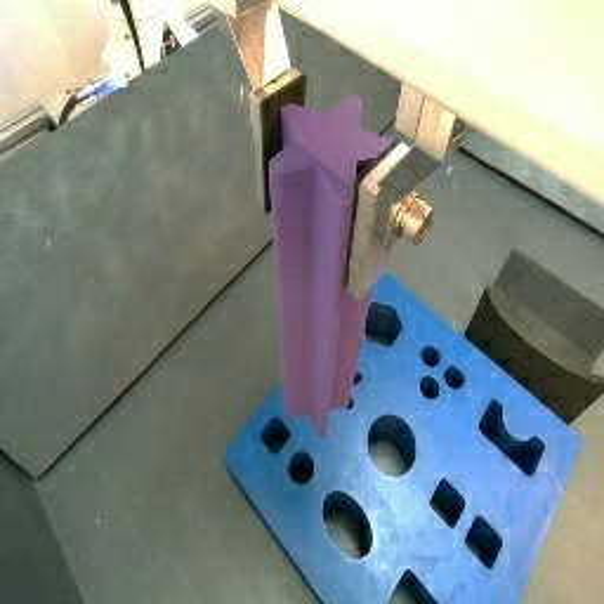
Pixel <385, 480> — depth, in centimetres? Format: JSON
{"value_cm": 31.4}
How far is the upright purple star bar @ <314, 274> from me, looking through this camera, in centimetres? Format: JSON
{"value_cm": 15.1}
please estimate depth for pixel <71, 404>
[centimetres] Format: JSON
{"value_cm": 38.2}
How far apart, point to point, are pixel <71, 404> and the upright purple star bar @ <314, 274>, in centimetres? Format: JSON
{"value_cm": 34.5}
Depth to pixel <161, 513>, please. [centimetres] Format: JSON
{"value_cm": 35.8}
Please report how much more distance separates the camera from pixel <20, 468> than from pixel <423, 503>. [centimetres] Format: JSON
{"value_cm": 6.9}
